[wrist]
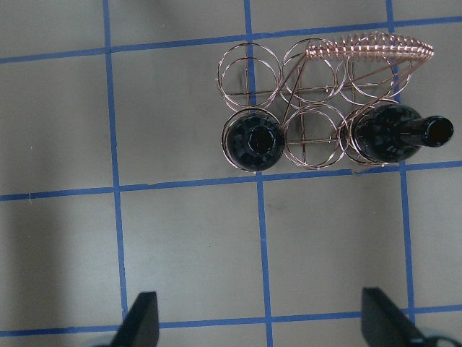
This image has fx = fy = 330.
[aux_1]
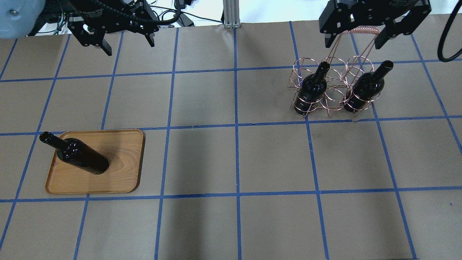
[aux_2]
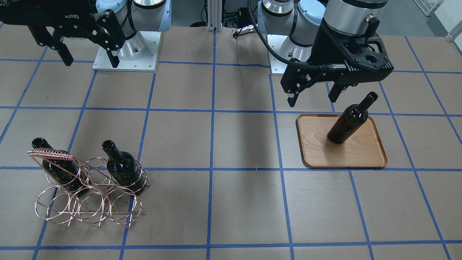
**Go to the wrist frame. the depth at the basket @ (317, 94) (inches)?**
21.9

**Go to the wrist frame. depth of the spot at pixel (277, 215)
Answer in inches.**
22.0

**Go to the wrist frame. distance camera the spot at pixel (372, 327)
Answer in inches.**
5.3

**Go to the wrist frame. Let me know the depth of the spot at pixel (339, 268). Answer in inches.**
21.9

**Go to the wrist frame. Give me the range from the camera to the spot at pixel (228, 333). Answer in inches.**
22.2

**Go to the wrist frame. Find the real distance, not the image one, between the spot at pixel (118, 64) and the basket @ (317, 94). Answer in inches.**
13.4

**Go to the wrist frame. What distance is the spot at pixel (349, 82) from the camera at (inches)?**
21.8

